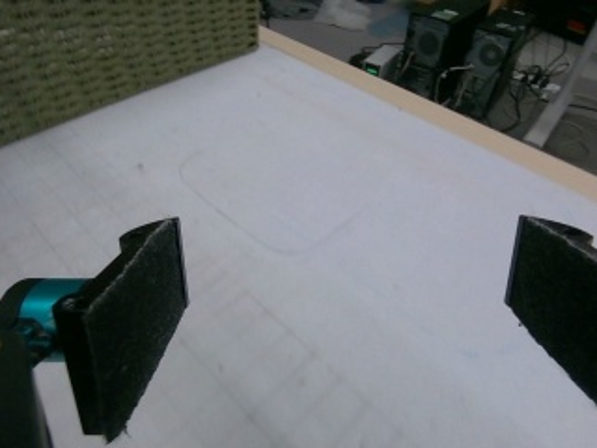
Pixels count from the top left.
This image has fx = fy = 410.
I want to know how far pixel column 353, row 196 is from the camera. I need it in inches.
approx. 13 inches
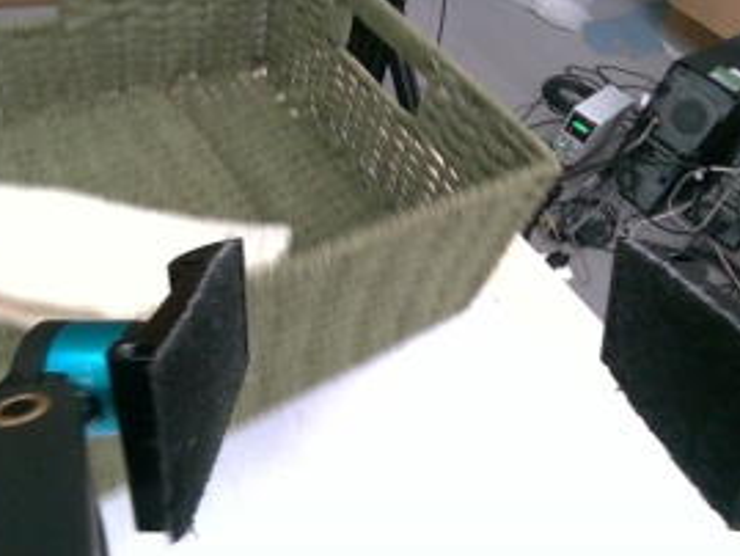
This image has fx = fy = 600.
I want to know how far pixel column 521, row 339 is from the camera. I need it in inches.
approx. 14 inches
